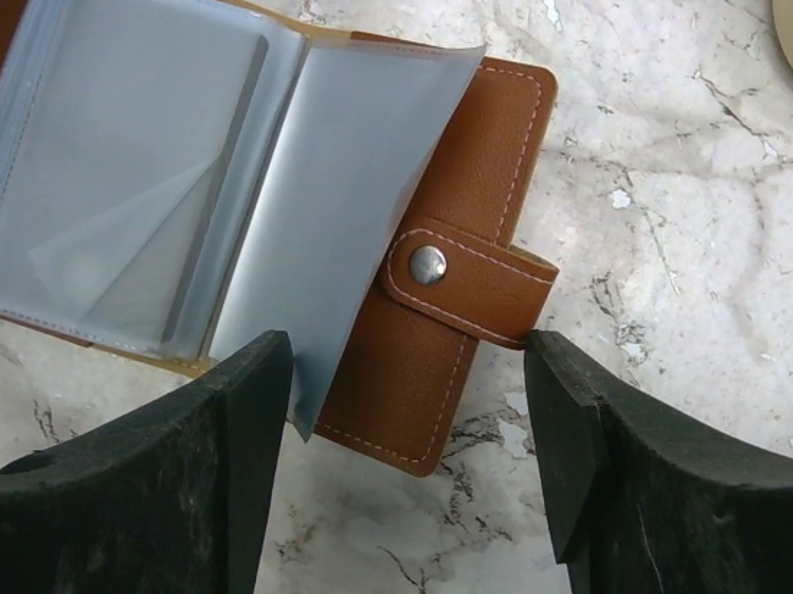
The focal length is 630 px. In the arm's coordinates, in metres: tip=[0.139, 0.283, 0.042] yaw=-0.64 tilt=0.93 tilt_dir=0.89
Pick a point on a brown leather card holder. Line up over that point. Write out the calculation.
Brown leather card holder: at (422, 327)
Where the gripper would land: (409, 344)
Error right in the picture ≈ 0.003 m
Error up in the picture ≈ 0.005 m
Picture right, in the arm's axes = (cos(yaw), sin(yaw)) = (cos(-0.64), sin(-0.64)) = (0.802, -0.597)
Picture up, in the arm's axes = (-sin(yaw), cos(yaw)) = (0.597, 0.802)
Move = error right × picture right + error up × picture up = 0.003 × (0.802, -0.597) + 0.005 × (0.597, 0.802) = (0.005, 0.002) m
Goal = tip + move = (0.139, 0.283) + (0.005, 0.002) = (0.144, 0.285) m
Length of the move = √(0.005² + 0.002²) = 0.005 m
Already lined up (within 0.02 m)? 0.005 < 0.02, so yes
